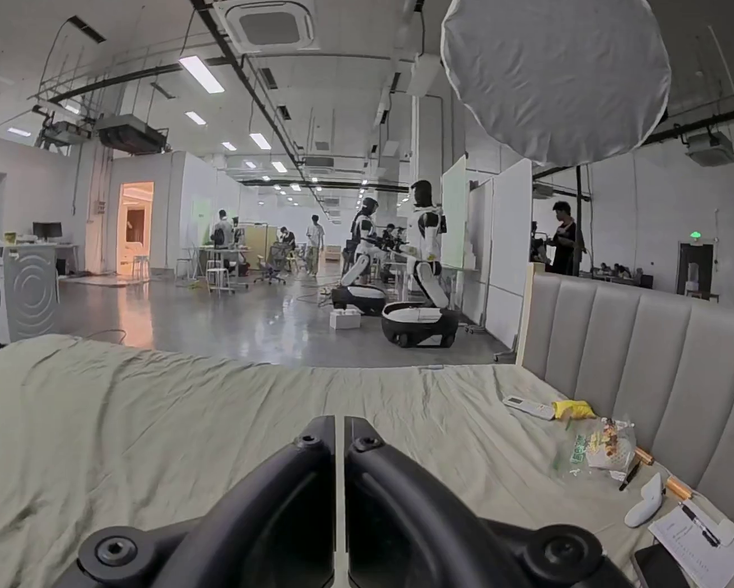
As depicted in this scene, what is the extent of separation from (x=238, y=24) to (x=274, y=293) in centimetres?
421.7

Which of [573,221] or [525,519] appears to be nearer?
[525,519]

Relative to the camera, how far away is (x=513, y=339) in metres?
2.717

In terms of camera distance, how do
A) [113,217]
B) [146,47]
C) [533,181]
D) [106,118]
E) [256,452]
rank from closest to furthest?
1. [256,452]
2. [533,181]
3. [146,47]
4. [106,118]
5. [113,217]

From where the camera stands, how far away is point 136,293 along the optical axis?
4507mm

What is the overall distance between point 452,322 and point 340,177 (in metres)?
5.643

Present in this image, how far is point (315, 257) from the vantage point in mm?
6924

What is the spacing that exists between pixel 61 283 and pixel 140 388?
6950 mm

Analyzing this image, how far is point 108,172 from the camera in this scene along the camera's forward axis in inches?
223.77

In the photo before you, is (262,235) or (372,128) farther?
(372,128)

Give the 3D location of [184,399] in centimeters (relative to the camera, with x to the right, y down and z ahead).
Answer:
(-45.3, 27.1, 68.6)

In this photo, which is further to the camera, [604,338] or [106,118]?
[106,118]

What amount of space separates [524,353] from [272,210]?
7.037 meters

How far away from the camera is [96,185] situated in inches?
211.44

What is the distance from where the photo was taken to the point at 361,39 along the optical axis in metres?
4.771

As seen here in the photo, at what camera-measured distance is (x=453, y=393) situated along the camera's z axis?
2.903ft

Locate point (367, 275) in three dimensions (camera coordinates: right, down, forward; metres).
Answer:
(0.014, -0.263, 4.606)

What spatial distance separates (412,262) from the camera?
298.5 centimetres

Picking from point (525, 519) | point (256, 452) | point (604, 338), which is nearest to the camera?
point (525, 519)

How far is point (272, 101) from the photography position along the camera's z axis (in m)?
6.673

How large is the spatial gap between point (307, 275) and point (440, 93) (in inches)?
193.42

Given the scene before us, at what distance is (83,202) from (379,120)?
7305mm

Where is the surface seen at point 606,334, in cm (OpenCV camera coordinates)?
(62.9, 10.8, 68.3)
